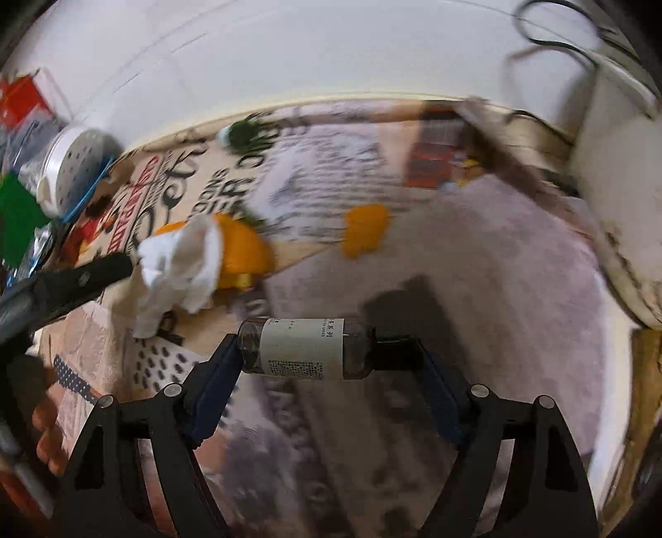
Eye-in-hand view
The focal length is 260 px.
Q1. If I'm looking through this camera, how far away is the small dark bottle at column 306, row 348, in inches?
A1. 3.9 inches

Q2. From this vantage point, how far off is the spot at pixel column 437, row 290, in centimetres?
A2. 16.7 centimetres

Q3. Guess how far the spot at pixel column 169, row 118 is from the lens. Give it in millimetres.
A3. 305 millimetres

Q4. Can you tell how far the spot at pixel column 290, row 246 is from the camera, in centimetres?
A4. 20.8 centimetres

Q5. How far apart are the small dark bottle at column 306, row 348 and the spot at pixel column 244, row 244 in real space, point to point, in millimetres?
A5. 108 millimetres

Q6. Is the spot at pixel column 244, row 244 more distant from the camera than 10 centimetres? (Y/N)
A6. Y

